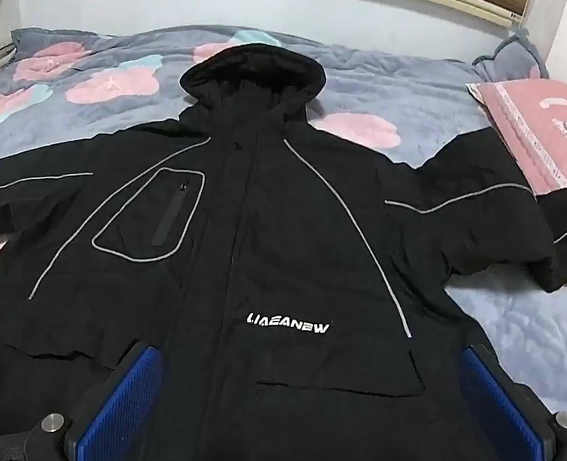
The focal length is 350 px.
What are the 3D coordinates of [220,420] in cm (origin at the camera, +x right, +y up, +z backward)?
(-4.9, -13.8, -22.8)

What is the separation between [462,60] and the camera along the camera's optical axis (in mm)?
921

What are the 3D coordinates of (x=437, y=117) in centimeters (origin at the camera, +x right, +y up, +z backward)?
(33.3, 25.2, -69.6)

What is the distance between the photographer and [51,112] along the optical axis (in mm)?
607

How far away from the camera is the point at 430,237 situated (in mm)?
368

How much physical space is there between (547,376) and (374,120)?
54.5 cm

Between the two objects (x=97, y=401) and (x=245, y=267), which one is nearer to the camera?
(x=97, y=401)

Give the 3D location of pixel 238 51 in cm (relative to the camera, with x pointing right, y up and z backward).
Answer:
(-9.2, 34.6, -61.8)

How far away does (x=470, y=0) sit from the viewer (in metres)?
0.762

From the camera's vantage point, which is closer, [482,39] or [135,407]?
[135,407]

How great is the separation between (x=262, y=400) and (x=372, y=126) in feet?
1.783

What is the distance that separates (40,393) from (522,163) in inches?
32.48

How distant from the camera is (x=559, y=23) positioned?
0.617 m

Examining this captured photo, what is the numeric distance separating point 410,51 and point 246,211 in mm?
858

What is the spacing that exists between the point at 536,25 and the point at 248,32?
2.843ft

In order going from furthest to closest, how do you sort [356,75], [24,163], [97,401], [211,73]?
[356,75] > [211,73] > [24,163] > [97,401]

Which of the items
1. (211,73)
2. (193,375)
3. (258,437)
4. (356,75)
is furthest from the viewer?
(356,75)

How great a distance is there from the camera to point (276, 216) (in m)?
0.418

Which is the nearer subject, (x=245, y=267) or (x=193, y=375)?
(x=193, y=375)

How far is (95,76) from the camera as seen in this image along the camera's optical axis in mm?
741

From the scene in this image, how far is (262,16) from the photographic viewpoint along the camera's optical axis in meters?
0.913

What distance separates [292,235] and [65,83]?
0.781 meters

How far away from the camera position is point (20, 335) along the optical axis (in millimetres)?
252
